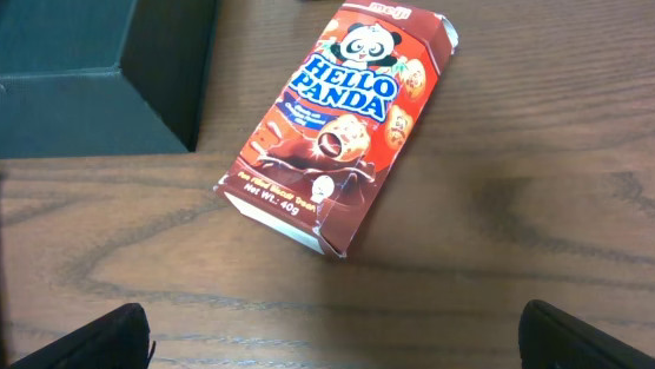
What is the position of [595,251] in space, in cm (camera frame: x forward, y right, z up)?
(19.5, 13.9, -3.5)

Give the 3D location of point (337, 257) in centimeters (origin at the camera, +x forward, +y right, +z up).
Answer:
(20.5, 0.5, -3.9)

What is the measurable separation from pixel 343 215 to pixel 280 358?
0.080m

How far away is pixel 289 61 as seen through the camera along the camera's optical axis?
0.855 feet

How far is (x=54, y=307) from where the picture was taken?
206mm

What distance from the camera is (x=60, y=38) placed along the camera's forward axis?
0.285 metres

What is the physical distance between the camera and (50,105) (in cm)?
18.8

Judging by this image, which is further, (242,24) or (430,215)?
(242,24)

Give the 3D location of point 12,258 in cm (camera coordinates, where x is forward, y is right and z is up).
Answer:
(21.9, -18.4, -4.3)

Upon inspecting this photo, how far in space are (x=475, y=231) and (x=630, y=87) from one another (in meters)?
0.138

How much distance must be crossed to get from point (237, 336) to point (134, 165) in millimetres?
124

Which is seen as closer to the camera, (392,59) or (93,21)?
(392,59)

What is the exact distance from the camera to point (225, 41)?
0.893 ft

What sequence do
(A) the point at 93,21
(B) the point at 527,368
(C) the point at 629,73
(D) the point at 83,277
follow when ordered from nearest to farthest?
(B) the point at 527,368, (D) the point at 83,277, (C) the point at 629,73, (A) the point at 93,21

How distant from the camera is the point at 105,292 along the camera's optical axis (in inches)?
8.16

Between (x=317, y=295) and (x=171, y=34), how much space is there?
166 millimetres

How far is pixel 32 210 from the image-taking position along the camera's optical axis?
9.10 inches

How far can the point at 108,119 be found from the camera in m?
0.200

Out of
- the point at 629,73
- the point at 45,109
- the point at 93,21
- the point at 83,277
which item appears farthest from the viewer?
the point at 93,21

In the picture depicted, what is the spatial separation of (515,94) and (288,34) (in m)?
0.156

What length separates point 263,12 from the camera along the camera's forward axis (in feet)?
0.920

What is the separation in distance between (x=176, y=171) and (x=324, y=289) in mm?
116
